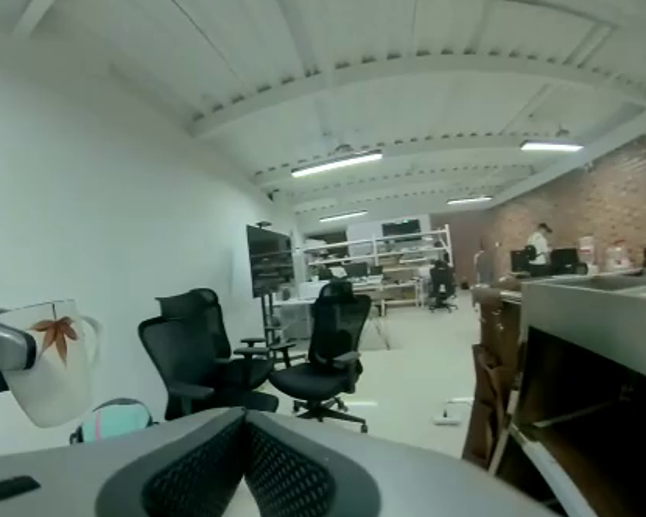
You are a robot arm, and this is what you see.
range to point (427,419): 1.54m
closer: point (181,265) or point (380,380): point (181,265)
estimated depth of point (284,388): 1.36m
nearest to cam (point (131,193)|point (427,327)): point (131,193)
